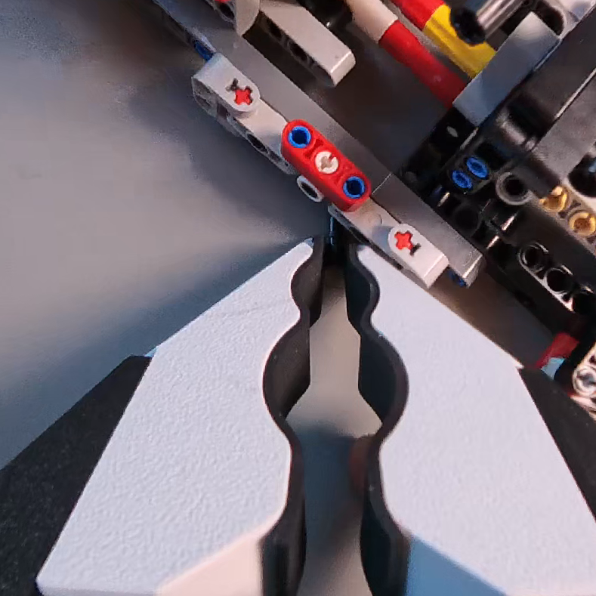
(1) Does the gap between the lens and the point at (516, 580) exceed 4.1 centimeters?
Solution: Yes.
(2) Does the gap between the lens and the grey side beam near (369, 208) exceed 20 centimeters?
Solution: No.
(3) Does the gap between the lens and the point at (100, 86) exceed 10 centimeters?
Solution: Yes.
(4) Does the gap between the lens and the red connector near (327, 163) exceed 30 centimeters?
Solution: No.
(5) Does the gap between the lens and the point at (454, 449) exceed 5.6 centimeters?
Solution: Yes.
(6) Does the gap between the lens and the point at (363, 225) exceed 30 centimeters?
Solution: No.
